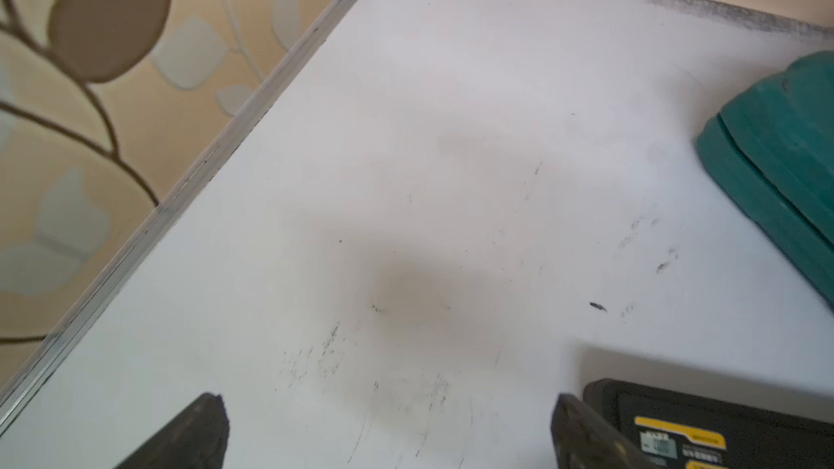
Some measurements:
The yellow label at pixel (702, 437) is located 161 mm from the end effector's fingertips.
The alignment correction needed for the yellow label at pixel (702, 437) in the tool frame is 145 mm right and 63 mm down.
